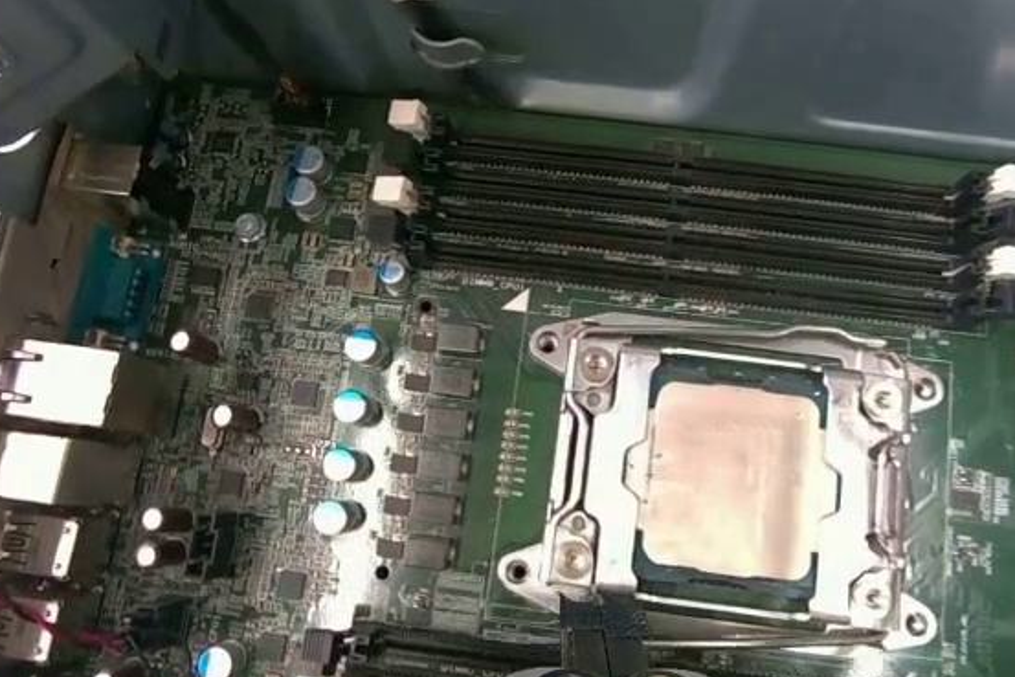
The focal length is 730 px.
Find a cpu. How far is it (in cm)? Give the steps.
Location: (733, 468)
Edges: (721, 573), (746, 387)
Size in the image = √((746 - 721)² + (573 - 387)²) = 188 px
Physical size ≈ 4.4 cm
Distance = focal length × physical size / size in the image = 730 × 4.4 / 188 = 17.1 cm
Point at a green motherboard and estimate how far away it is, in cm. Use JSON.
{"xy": [287, 514], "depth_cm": 17.8}
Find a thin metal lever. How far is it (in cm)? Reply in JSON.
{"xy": [784, 644], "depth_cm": 16.8}
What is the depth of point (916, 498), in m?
0.18
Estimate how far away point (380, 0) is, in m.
0.16
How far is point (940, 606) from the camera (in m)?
0.17
